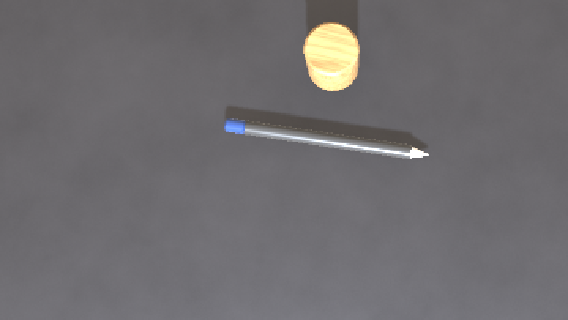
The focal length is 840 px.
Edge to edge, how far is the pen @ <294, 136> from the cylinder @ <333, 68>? ~2.5 cm
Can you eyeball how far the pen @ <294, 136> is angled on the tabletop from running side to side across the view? ~9°
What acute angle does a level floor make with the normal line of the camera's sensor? ~81°
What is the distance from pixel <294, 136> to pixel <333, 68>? ~5.3 cm
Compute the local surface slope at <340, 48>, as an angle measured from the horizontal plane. ~0°
